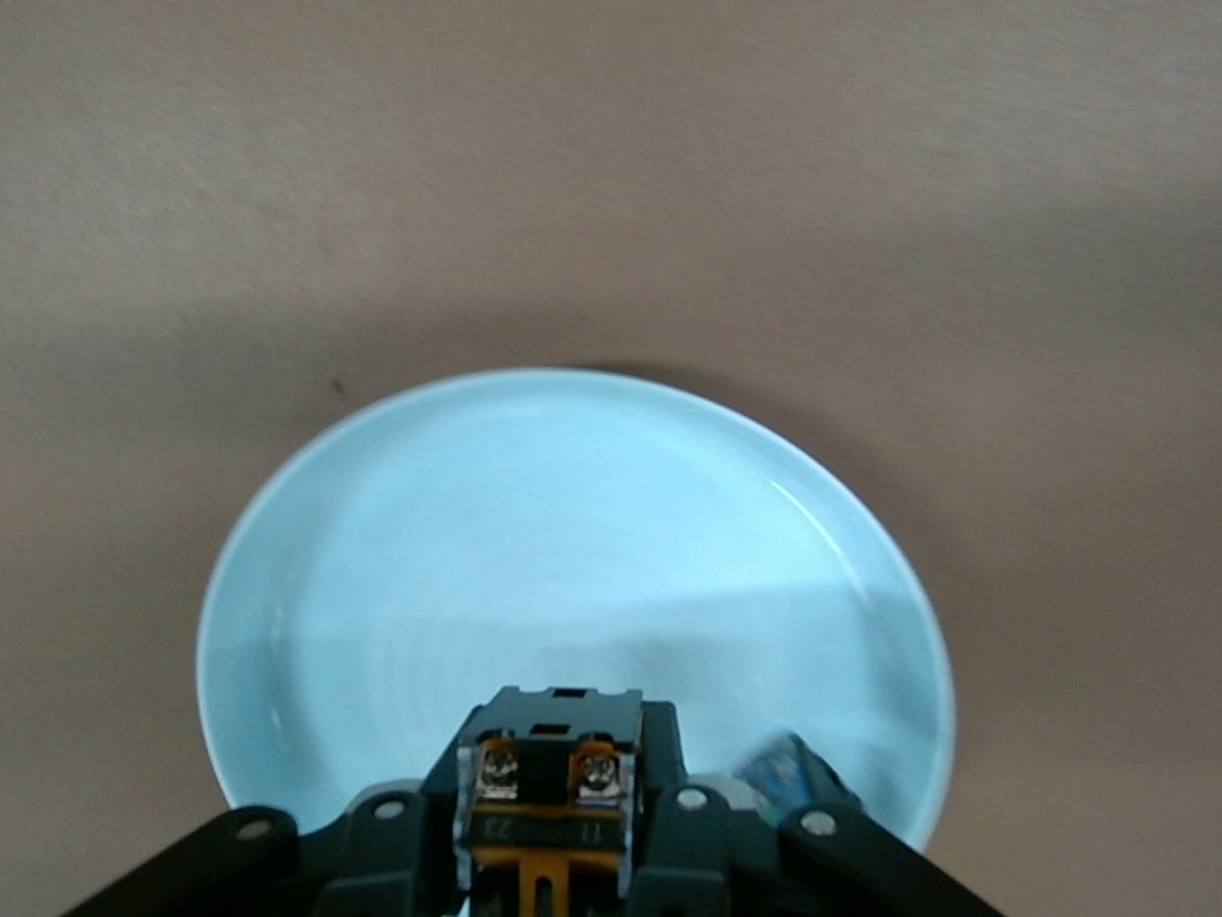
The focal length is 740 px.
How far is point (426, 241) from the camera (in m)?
0.169
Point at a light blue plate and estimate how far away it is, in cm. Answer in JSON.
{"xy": [520, 526], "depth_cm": 18.9}
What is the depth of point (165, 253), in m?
0.174
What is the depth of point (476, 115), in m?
0.160
